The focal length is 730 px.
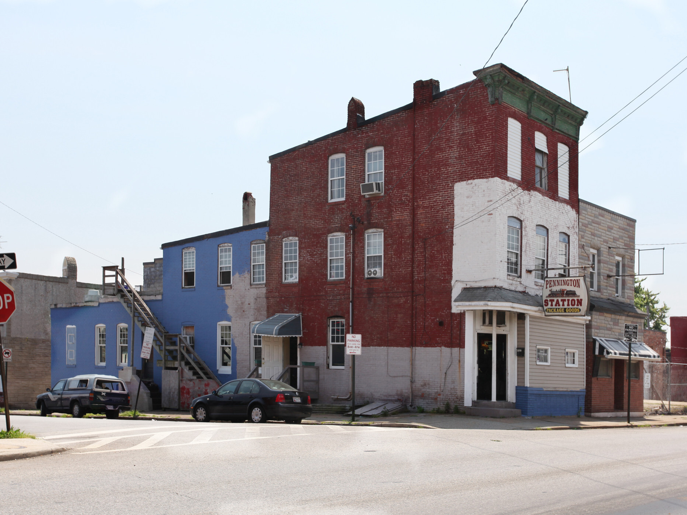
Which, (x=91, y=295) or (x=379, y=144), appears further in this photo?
(x=91, y=295)

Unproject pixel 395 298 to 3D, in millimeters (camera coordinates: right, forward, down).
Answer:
(1850, 26101, 1458)

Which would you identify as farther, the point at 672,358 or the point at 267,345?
the point at 672,358

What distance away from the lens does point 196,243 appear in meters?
33.4

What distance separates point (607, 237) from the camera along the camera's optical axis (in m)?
30.9

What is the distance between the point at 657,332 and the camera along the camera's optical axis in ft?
170

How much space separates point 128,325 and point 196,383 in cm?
689

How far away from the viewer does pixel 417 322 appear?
82.9 feet

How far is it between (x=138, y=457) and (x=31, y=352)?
3543cm

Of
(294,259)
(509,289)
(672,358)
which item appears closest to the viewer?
(509,289)

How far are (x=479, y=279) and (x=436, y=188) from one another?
12.1 ft

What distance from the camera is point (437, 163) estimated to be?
2539cm

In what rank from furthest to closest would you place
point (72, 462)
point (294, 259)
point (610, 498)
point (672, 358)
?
point (672, 358) → point (294, 259) → point (72, 462) → point (610, 498)

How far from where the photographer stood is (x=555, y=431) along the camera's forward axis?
20.2 meters

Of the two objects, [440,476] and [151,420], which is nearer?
[440,476]

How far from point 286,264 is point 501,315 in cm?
942

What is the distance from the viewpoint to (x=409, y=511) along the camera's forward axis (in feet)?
25.4

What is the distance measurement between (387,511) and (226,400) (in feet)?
47.0

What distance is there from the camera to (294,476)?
991 cm

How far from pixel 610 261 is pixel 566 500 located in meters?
24.5

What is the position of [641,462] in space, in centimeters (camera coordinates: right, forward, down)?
(500, 1215, 343)

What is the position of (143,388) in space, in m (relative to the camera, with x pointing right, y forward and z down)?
(-8.76, 31.97, 5.75)

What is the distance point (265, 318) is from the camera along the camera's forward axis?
1193 inches
